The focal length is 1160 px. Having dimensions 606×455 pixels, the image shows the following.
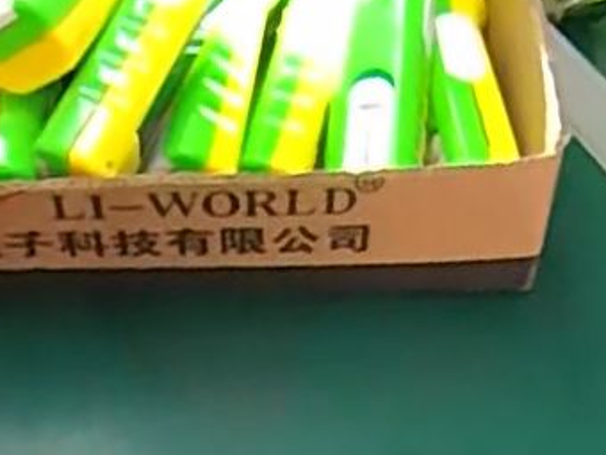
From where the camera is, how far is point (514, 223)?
468 millimetres

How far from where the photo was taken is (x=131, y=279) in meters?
0.478

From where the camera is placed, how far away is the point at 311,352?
0.467 meters

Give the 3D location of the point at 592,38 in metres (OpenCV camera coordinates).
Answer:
(0.165, -0.107, 0.653)

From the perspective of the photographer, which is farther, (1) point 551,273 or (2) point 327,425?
(1) point 551,273

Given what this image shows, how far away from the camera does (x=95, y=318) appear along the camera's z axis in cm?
47.6

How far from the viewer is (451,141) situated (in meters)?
0.512

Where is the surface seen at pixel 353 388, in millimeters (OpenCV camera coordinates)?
(20, 64, 457)

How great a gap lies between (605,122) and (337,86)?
13.0 cm

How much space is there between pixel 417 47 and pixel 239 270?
13.1cm

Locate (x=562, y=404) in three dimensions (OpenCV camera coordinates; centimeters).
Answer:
(10.4, 7.1, 46.1)

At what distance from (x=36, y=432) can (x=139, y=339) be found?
0.176ft

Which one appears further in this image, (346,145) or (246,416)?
(346,145)

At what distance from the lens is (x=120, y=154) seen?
1.430 feet

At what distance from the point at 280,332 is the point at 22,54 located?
147mm

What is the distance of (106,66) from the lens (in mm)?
444

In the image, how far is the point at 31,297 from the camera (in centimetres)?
48.1

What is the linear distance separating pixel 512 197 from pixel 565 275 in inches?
2.19

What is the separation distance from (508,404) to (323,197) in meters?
0.112

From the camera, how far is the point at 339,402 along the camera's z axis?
452 millimetres
